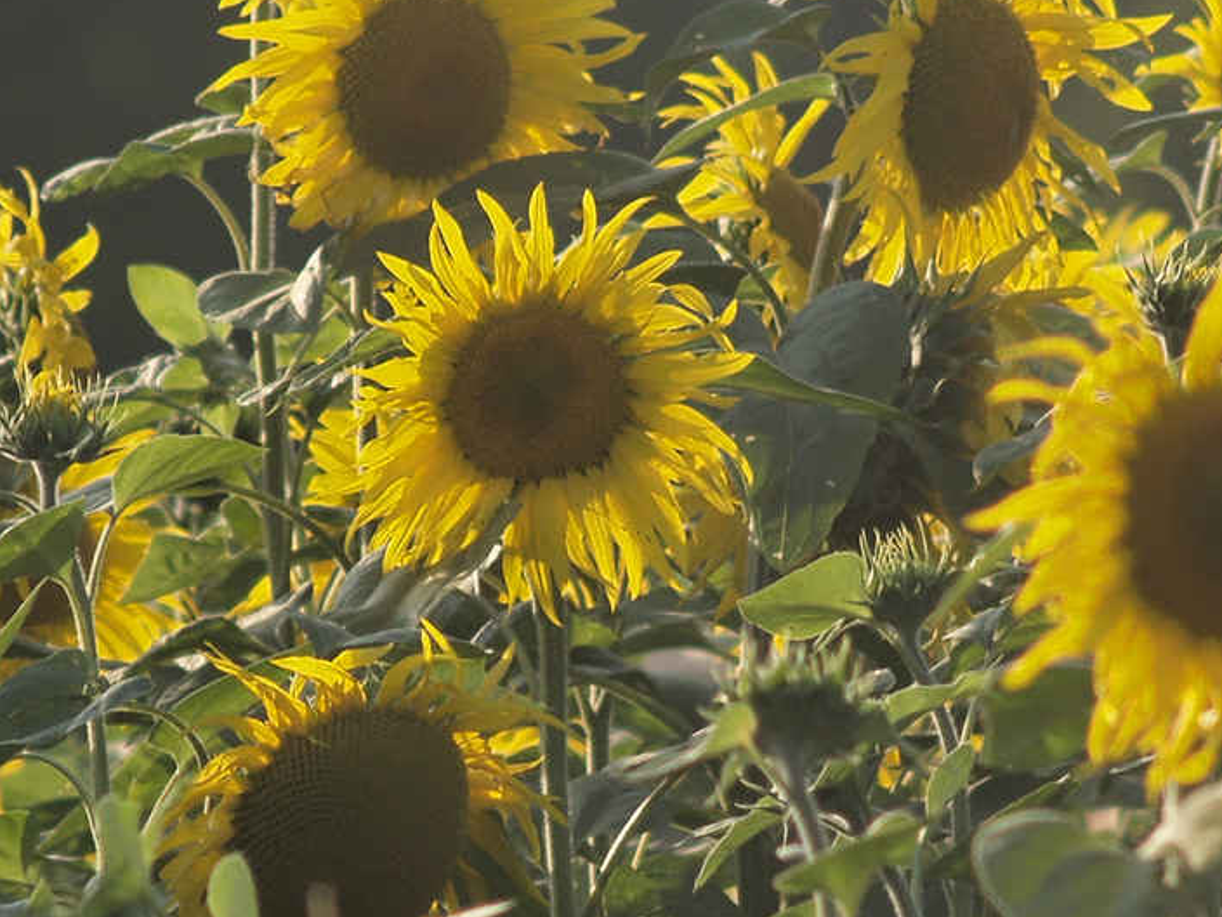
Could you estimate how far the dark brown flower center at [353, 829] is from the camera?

Looks like 184.0 cm.

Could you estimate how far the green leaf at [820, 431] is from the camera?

Looks like 179.3 cm.

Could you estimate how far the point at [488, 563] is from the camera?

Looks like 194.6 cm.

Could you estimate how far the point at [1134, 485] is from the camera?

Looks like 141.7 cm.

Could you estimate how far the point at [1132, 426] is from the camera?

Looks like 141.3 cm.

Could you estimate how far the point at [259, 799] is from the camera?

Looks like 185.1 cm.

